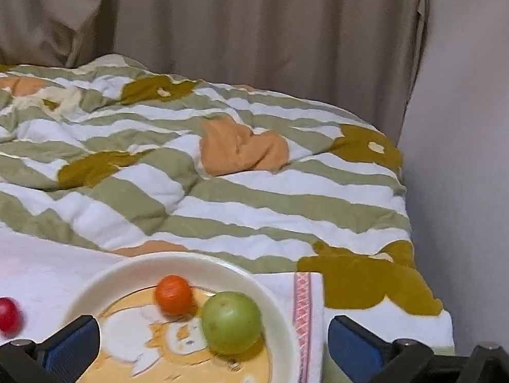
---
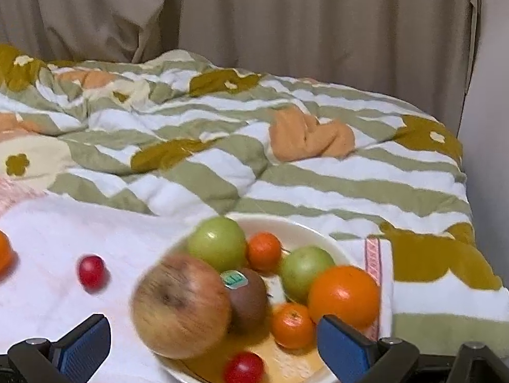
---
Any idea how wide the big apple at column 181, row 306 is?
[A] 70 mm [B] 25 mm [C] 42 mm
A

